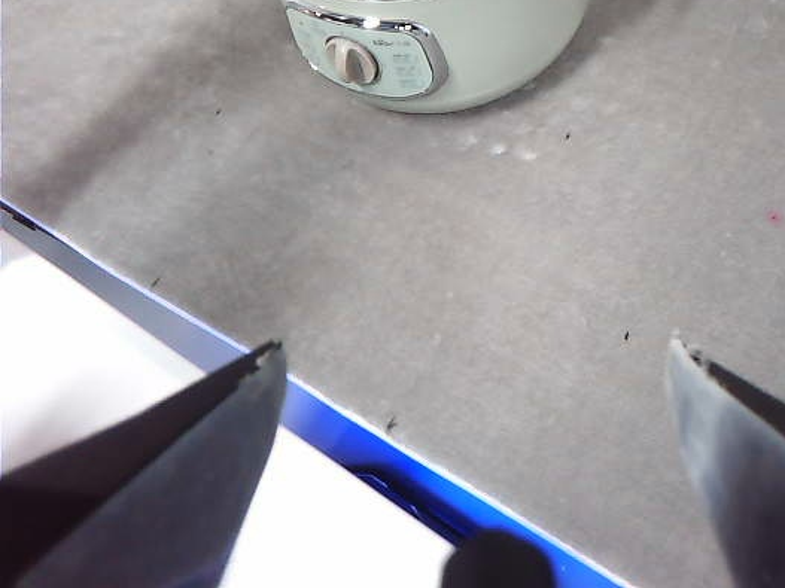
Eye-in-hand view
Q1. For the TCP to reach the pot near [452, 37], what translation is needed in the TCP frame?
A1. left by 2.3 centimetres; up by 2.9 centimetres; forward by 34.8 centimetres

